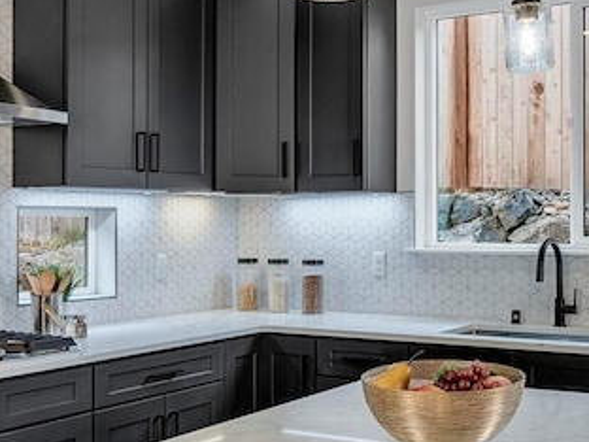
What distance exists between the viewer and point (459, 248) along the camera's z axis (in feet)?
14.6

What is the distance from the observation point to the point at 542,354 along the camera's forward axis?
354 centimetres

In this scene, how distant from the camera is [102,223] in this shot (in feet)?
14.4

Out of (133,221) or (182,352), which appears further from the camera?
(133,221)

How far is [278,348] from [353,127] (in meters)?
1.09

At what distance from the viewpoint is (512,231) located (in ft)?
14.4

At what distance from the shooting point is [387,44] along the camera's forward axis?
4.51 meters

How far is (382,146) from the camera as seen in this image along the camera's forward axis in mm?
4463

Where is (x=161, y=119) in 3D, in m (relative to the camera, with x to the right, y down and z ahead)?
(-0.58, -0.44, 4.14)

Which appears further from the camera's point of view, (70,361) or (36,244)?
(36,244)

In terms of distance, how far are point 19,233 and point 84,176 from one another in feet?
1.39

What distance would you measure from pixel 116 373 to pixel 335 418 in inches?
59.0

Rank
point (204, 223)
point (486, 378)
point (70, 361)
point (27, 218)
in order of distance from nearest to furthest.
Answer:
1. point (486, 378)
2. point (70, 361)
3. point (27, 218)
4. point (204, 223)

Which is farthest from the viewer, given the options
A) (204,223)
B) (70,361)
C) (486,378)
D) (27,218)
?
(204,223)

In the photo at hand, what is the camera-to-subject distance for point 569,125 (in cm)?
421

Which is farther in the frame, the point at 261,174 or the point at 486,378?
the point at 261,174

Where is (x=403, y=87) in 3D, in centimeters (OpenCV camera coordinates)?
(54, -66, 457)

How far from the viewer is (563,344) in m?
3.48

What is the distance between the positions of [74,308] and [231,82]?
1.26 meters

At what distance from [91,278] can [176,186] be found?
1.98ft

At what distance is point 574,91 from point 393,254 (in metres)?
1.18

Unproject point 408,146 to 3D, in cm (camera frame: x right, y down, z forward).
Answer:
(56, -37, 454)

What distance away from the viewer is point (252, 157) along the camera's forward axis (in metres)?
4.44
